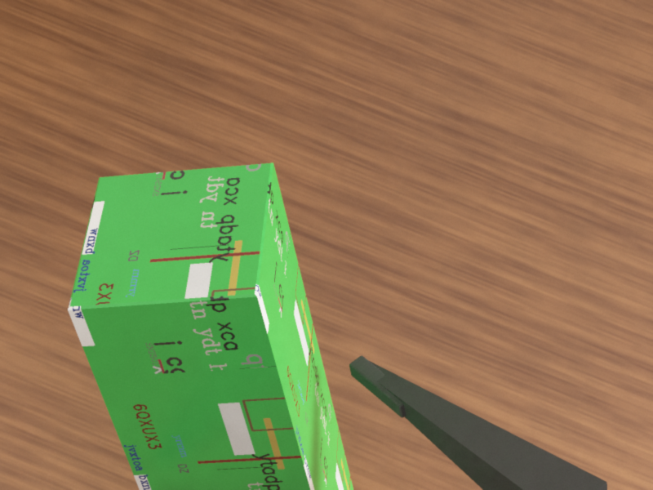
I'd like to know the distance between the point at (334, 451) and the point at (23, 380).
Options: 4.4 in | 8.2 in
8.2 in

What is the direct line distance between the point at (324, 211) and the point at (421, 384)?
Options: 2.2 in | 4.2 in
4.2 in

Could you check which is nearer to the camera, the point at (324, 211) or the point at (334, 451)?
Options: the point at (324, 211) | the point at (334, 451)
the point at (334, 451)

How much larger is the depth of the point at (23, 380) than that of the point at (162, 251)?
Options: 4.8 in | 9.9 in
9.9 in

